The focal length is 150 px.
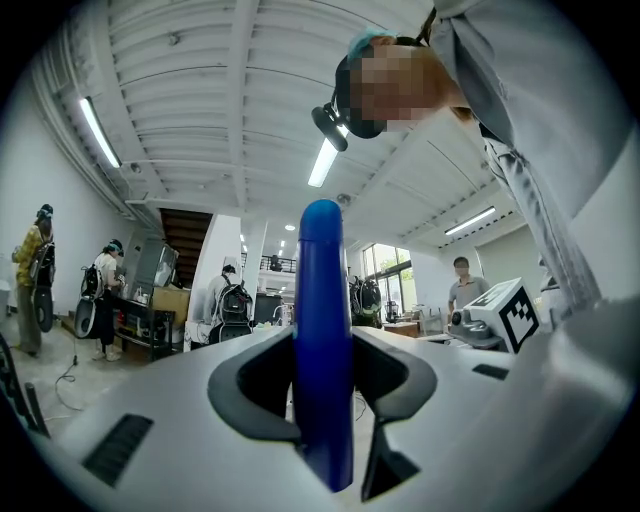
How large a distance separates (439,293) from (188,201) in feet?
22.342

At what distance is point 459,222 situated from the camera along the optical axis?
9.231 ft

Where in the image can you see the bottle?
[322, 331]

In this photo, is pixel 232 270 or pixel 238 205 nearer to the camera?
pixel 232 270

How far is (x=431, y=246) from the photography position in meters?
4.155

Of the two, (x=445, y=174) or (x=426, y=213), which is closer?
(x=445, y=174)

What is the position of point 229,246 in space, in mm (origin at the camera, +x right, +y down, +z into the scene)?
(-2146, -218, 3248)

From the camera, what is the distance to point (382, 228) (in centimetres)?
336.7

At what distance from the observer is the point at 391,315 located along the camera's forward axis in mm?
5028

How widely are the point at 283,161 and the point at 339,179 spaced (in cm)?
83.9

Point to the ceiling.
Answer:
[200,91]

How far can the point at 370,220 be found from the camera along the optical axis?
3079 millimetres

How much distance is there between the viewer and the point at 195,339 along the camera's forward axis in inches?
49.70

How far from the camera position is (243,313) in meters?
1.326

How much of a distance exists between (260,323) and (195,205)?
2.298 m

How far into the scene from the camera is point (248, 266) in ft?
7.189

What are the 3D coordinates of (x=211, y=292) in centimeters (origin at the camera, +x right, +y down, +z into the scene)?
(-119.3, 40.3, 142.2)

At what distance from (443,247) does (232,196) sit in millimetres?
5875
